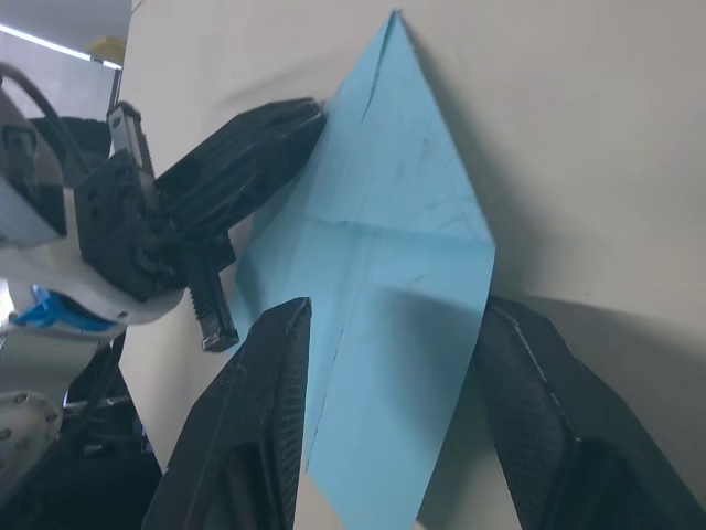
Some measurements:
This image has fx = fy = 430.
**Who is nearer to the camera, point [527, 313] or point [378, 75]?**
Point [527, 313]

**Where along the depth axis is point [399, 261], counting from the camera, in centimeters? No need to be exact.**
Approx. 11cm

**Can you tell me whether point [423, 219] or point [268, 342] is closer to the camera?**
Point [268, 342]

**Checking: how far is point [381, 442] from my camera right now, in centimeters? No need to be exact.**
Approx. 11cm

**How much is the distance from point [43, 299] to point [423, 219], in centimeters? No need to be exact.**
Approx. 16cm

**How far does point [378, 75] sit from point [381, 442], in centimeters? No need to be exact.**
Approx. 10cm

